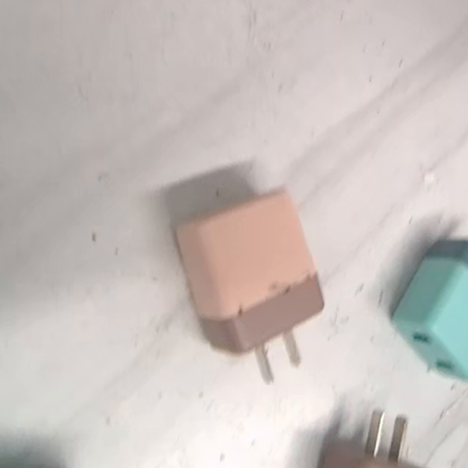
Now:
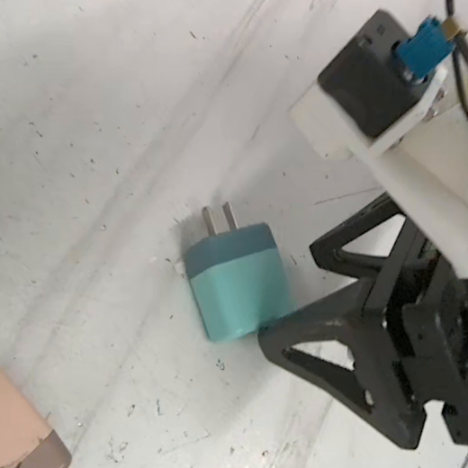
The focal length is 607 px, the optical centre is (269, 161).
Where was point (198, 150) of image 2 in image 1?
out of view
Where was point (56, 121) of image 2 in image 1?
out of view
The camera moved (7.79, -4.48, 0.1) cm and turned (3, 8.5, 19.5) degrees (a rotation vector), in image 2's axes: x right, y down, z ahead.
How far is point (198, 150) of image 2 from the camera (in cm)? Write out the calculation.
Same point in image 1: out of view, so can't triangulate
Depth: about 32.7 cm
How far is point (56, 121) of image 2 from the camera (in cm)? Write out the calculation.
Same point in image 1: out of view, so can't triangulate
Depth: about 28.5 cm
